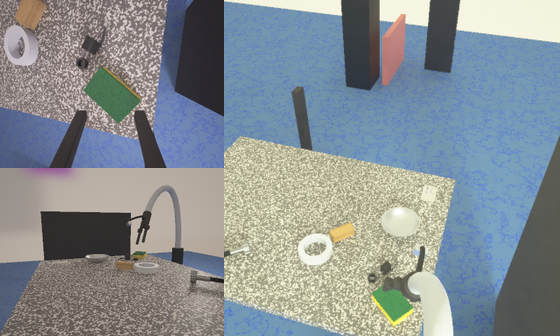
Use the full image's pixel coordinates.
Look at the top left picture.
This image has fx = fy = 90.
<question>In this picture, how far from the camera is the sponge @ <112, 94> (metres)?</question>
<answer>0.188 m</answer>
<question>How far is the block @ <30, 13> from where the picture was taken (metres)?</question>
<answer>0.231 m</answer>
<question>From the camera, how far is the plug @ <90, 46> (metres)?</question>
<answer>0.185 m</answer>
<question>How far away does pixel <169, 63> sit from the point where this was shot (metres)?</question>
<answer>0.880 m</answer>
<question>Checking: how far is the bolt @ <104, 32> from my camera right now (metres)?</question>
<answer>0.198 m</answer>
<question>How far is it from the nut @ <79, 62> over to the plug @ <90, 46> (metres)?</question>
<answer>0.062 m</answer>
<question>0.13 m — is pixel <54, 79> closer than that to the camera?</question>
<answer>no</answer>
